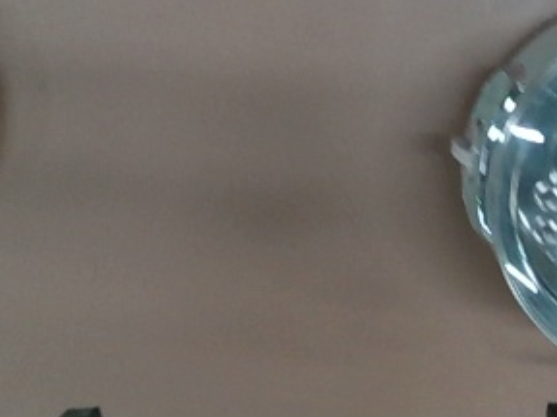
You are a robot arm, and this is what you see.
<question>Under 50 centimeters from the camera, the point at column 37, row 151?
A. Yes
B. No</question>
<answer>B</answer>
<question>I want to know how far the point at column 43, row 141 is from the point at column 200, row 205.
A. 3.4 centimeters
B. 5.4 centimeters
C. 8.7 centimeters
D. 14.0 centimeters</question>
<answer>D</answer>
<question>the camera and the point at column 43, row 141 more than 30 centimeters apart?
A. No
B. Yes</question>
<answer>B</answer>
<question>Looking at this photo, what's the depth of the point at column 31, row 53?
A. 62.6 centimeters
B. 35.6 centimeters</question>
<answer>A</answer>
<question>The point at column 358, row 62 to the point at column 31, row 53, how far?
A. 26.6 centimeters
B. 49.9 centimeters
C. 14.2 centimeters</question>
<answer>A</answer>
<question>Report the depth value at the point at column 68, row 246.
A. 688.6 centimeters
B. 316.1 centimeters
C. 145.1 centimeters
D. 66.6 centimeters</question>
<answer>D</answer>
